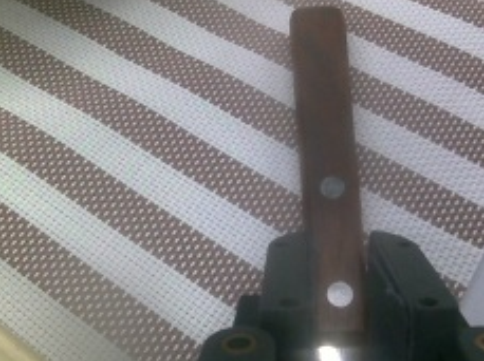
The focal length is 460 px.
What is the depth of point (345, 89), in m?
0.102
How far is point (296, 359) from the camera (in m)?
0.073
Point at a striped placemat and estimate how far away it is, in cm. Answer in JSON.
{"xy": [75, 155], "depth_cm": 12.6}
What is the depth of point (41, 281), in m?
0.113
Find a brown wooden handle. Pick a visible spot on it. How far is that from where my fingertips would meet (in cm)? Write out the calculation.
Where the fingertips would meet: at (333, 271), depth ≈ 11.2 cm
Brown wooden handle: at (330, 180), depth ≈ 9.4 cm
Forward = object depth - fingertip depth = 9.4 - 11.2 = -1.8 cm
Right of the fingertips ≈ -0.2 cm
Down from the fingertips ≈ -2.0 cm
Total distance = √(forward² + right² + down²) = √((-1.8)² + (-0.2)² + (-2.0)²) = 2.7 cm
